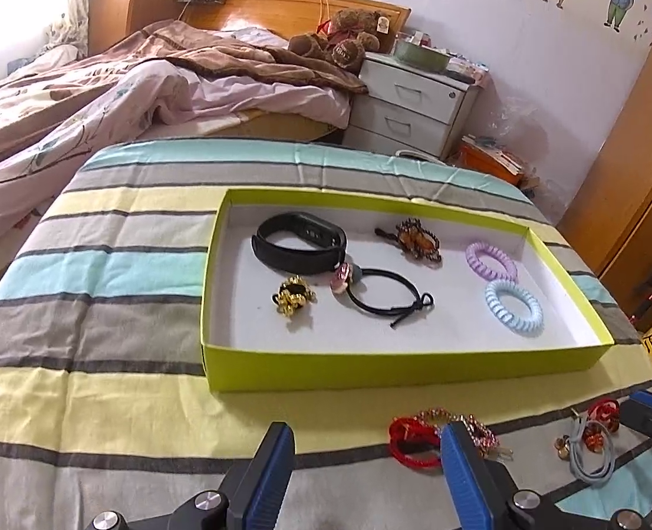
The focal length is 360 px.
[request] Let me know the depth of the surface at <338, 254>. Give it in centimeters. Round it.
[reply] It's 24 cm away.
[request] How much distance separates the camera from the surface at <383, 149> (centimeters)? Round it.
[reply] Roughly 136 cm.
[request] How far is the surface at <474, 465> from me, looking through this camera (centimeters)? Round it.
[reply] That's 8 cm.
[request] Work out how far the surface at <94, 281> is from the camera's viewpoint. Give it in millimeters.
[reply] Roughly 206 mm.
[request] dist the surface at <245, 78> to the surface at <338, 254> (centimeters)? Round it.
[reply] My estimate is 94 cm.
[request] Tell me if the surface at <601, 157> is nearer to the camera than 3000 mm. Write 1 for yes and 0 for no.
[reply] 1
